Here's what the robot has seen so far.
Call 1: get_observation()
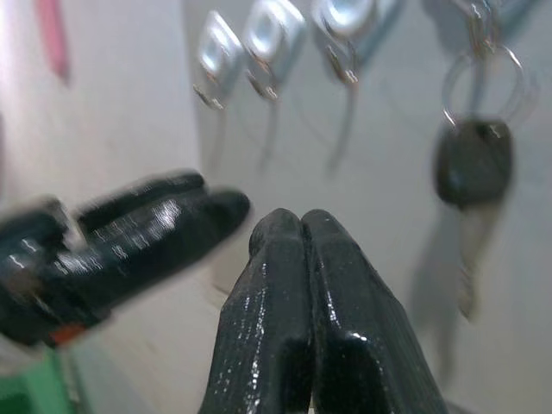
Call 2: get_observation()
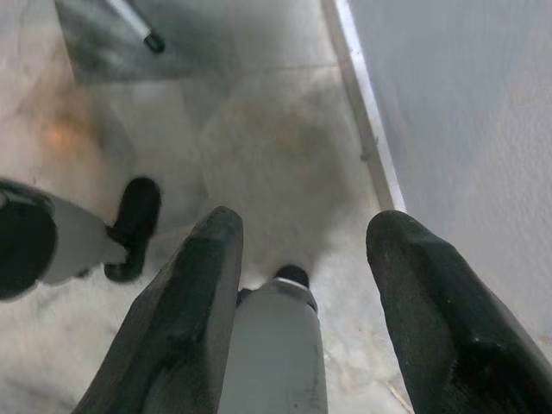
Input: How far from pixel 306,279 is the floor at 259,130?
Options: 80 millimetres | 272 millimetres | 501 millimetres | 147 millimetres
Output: 272 millimetres
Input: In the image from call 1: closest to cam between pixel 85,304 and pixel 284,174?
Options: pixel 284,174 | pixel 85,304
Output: pixel 85,304
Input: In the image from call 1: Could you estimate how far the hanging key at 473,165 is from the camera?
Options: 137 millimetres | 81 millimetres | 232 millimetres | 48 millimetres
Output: 137 millimetres
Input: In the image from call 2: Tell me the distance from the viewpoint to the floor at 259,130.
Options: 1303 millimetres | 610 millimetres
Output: 610 millimetres
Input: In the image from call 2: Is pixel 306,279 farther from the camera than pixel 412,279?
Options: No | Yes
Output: Yes
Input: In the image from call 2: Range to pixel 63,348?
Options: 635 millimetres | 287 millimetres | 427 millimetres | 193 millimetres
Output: 635 millimetres
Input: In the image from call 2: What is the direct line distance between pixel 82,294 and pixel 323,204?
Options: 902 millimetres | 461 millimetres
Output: 461 millimetres
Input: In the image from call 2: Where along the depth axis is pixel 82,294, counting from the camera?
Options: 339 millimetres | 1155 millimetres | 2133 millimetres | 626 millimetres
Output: 626 millimetres
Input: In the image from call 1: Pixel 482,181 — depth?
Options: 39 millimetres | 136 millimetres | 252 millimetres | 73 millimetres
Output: 136 millimetres
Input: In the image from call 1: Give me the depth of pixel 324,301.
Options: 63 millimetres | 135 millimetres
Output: 63 millimetres
